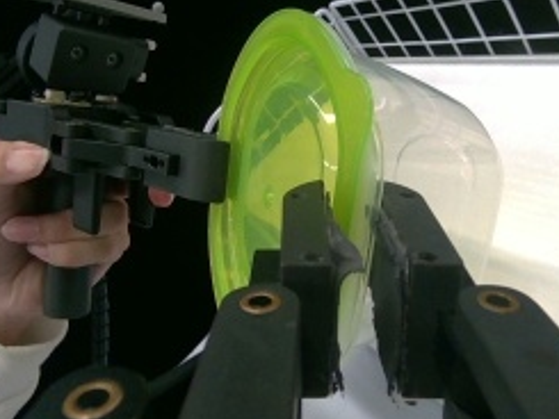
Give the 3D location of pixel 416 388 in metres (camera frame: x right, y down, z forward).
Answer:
(0.022, 0.028, 0.078)

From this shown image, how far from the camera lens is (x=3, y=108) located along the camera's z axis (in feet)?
0.761

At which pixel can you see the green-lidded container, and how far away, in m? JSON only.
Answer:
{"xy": [304, 137], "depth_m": 0.137}

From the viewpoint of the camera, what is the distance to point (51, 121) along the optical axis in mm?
210

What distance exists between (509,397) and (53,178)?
0.810 feet

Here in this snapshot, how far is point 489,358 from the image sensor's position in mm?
57

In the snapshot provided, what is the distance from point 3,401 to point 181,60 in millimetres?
956

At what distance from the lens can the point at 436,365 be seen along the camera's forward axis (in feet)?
0.252

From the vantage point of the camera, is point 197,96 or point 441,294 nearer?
point 441,294

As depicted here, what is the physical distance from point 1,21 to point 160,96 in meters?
0.336

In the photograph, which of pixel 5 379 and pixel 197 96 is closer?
pixel 5 379

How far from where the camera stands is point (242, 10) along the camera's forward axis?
116.1cm

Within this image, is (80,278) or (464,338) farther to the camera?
(80,278)

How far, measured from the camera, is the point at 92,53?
243mm

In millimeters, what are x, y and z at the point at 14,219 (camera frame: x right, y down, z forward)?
(-127, 5, 246)

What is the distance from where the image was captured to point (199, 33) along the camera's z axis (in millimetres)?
1138

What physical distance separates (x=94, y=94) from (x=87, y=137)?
58mm

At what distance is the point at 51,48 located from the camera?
0.232 meters
